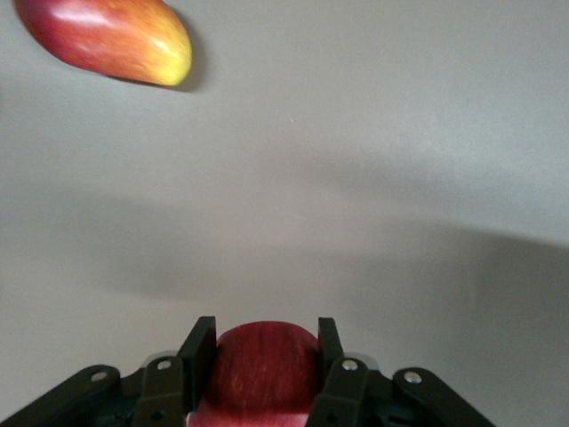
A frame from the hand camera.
Given the apple located at 262,368 and the spot at pixel 465,245, return the one closer to the camera.
A. the apple located at 262,368
B. the spot at pixel 465,245

A.

Given the spot at pixel 186,320 and the spot at pixel 434,56, return the one closer to the camera.
A. the spot at pixel 186,320
B. the spot at pixel 434,56

B.

Given the spot at pixel 142,350 and the spot at pixel 439,32, return the one closer to the camera.
A. the spot at pixel 142,350
B. the spot at pixel 439,32

B.

i need the depth for the spot at pixel 44,167
A. 243.1 centimeters
B. 60.0 centimeters
C. 120.8 centimeters
D. 29.8 centimeters

D.

The spot at pixel 316,14 is how far from the camera?
A. 27.6 centimeters
B. 9.9 centimeters
C. 16.5 centimeters

A.

Please compute the straight-line distance between the spot at pixel 44,167 and the apple located at 262,368.
A. 28.6 centimeters
B. 13.9 centimeters

A.

The spot at pixel 316,14 and the spot at pixel 186,320: distance?
A. 30.1 centimeters
B. 88.1 centimeters
C. 51.5 centimeters

A.

